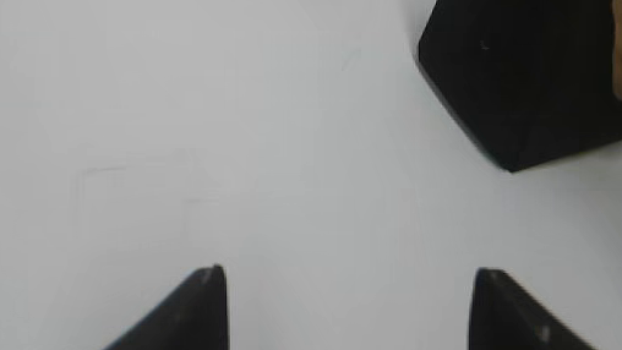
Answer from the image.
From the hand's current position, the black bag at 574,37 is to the right.
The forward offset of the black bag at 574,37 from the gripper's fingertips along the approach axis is 28.6 centimetres.
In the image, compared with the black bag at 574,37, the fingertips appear lower.
